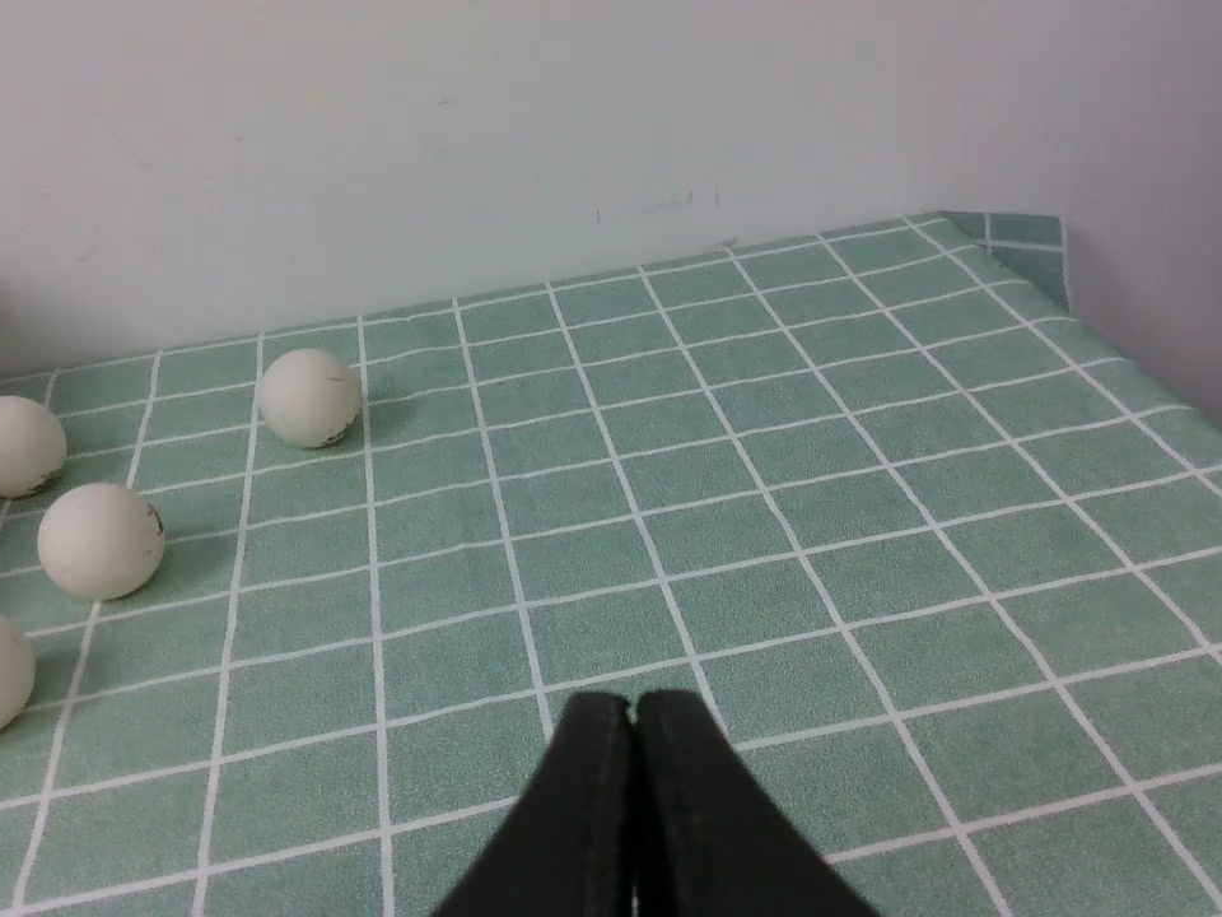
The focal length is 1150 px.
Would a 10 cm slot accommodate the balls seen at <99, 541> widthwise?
yes
